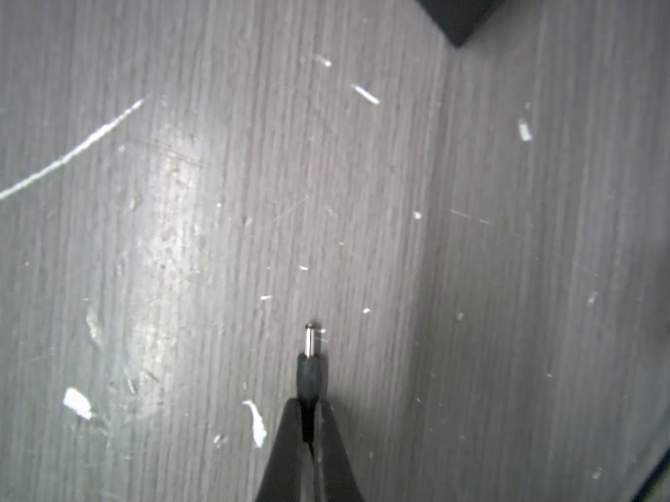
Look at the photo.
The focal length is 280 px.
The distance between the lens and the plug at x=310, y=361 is 96 mm.
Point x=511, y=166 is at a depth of 105 mm.
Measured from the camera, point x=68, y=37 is 87 mm away.
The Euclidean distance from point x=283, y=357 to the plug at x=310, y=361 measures 10 mm.
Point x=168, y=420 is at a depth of 93 mm.
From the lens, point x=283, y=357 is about 97 mm away.
